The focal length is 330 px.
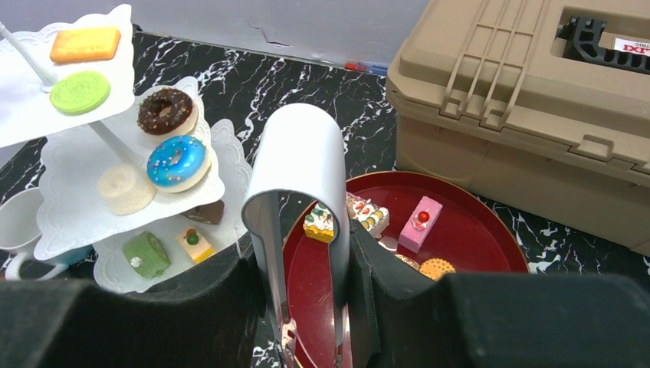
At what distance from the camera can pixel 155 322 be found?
4.8cm

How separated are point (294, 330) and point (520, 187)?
12.65 inches

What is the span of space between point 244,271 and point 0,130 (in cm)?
28.5

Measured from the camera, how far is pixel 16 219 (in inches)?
17.26

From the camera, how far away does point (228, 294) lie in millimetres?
78

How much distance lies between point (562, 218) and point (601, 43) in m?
0.21

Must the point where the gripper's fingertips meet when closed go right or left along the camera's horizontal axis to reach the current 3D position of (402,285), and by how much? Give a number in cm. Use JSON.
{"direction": "right", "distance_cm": 2.5}

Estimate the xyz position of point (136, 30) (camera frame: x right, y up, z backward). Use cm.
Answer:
(-45.2, 37.4, -78.3)

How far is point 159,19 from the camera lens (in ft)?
2.43

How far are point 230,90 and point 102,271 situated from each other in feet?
1.22

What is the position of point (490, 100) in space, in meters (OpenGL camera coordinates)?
(0.155, 0.082, -0.309)

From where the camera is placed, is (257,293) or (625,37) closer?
(257,293)

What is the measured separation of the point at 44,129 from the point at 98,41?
0.321 feet

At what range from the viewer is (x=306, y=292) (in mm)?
421

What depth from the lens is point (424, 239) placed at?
442 mm

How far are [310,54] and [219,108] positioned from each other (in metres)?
0.21

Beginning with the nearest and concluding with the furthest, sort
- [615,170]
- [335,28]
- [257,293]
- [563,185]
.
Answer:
[257,293] → [615,170] → [563,185] → [335,28]

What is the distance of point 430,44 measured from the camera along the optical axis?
0.32 meters

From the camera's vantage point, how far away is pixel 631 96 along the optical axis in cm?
26.4

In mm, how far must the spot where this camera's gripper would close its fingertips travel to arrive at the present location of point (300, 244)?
310

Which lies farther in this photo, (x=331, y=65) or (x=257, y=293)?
(x=331, y=65)

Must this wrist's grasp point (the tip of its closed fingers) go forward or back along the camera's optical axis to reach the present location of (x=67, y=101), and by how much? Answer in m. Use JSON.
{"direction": "forward", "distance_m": 0.112}

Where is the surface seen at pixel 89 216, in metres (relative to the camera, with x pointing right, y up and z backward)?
(-0.254, -0.031, -0.354)

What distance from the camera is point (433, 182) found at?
461 mm

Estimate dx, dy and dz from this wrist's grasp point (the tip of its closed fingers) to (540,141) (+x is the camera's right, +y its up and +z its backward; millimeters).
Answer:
(204, 60, -152)

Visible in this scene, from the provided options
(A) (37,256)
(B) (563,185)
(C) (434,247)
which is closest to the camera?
(A) (37,256)

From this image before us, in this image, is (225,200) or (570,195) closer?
(570,195)
